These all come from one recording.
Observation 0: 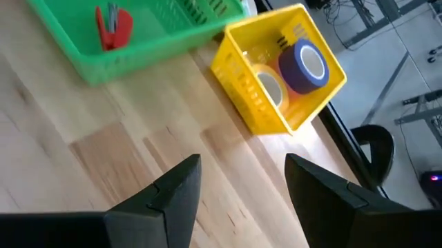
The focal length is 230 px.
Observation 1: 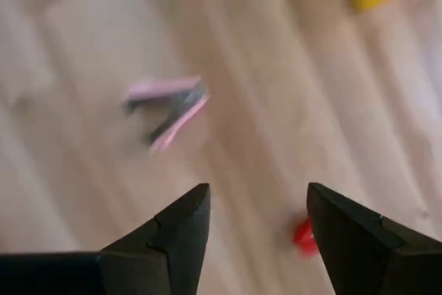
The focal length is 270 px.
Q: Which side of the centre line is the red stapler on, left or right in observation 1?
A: right
